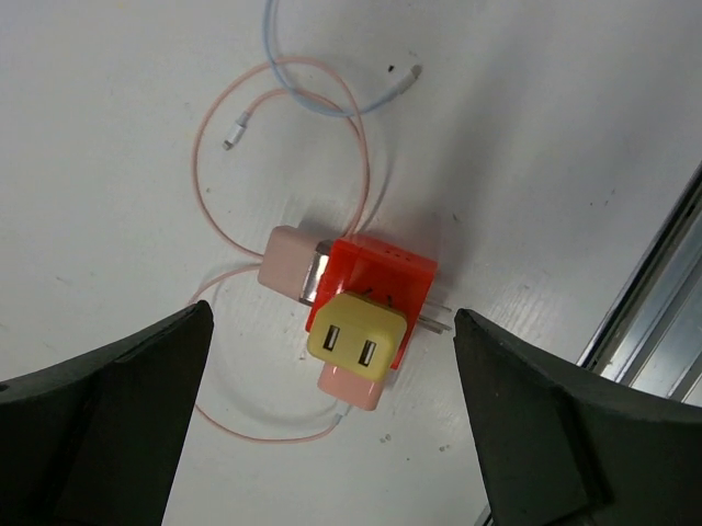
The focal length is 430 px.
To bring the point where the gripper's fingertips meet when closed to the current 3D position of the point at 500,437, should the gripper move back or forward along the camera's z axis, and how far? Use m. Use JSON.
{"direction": "back", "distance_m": 0.045}

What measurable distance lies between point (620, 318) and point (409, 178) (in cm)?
15.8

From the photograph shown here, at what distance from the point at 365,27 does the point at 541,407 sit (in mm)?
266

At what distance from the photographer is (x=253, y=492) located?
345 mm

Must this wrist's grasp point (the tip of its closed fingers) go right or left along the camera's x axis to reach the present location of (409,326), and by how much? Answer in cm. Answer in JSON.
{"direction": "right", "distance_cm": 3.9}

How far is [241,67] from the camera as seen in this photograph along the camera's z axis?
299mm

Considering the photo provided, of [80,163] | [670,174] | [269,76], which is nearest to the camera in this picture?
[670,174]

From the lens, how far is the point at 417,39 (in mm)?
269

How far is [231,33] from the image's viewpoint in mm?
297

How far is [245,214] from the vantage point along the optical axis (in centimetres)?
31.3

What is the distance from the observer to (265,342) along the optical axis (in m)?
0.32

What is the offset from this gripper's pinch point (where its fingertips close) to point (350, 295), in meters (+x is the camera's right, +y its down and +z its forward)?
(0.006, -0.002, 0.078)

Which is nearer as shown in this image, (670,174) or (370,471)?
(670,174)

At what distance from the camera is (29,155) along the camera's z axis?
352 millimetres

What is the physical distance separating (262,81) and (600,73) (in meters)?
0.21

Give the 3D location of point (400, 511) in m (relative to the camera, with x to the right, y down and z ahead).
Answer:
(0.038, 0.183, 0.317)

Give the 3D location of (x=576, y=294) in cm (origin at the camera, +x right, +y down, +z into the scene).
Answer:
(14.2, 1.8, 26.8)

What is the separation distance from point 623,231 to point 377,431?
21.0 cm

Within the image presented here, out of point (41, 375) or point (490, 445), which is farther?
point (490, 445)

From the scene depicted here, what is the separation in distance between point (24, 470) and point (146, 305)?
0.30m

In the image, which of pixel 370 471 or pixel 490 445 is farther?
pixel 370 471

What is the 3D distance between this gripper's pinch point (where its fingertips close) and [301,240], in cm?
12.4

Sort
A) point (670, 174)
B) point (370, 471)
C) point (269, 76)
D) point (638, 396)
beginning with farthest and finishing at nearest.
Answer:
point (370, 471), point (269, 76), point (670, 174), point (638, 396)

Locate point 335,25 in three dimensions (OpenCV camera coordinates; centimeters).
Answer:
(-0.9, -15.8, 27.9)

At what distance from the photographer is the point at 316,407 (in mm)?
321

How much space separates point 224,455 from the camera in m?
0.35

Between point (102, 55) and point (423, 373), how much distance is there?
1.105 ft
